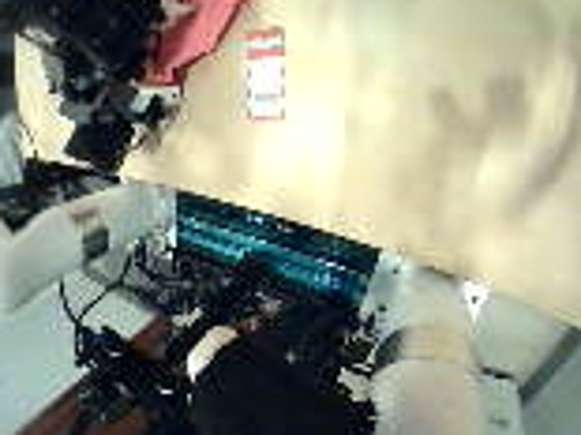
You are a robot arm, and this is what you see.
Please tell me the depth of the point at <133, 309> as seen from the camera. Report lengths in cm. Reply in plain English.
About 169.5 cm from the camera.
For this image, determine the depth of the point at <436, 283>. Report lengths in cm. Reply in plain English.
About 27.5 cm from the camera.
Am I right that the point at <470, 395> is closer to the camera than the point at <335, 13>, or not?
Yes
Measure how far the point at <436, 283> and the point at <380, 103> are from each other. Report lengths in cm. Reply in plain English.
It's about 18.3 cm.
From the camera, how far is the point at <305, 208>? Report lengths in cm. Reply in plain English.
31.5 cm from the camera.
